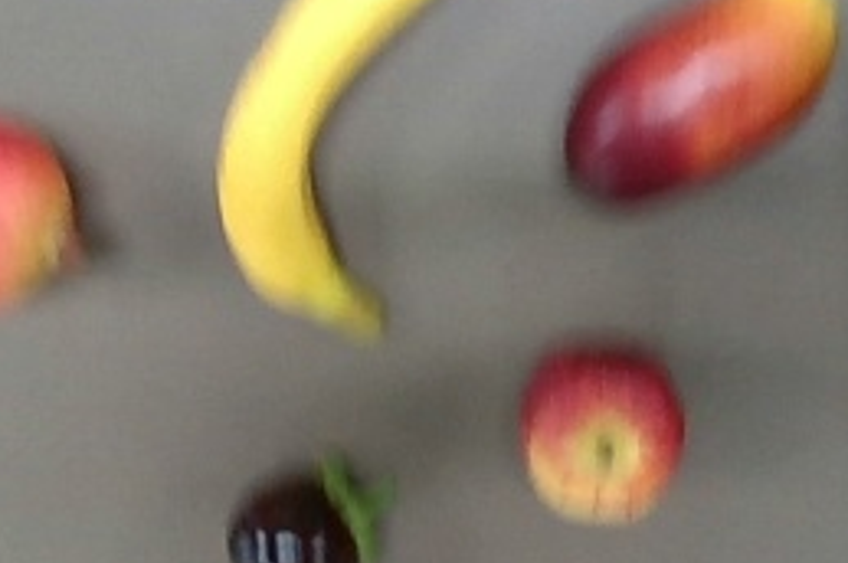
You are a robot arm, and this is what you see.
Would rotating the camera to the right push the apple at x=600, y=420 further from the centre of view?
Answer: no
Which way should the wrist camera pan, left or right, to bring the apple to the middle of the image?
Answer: right
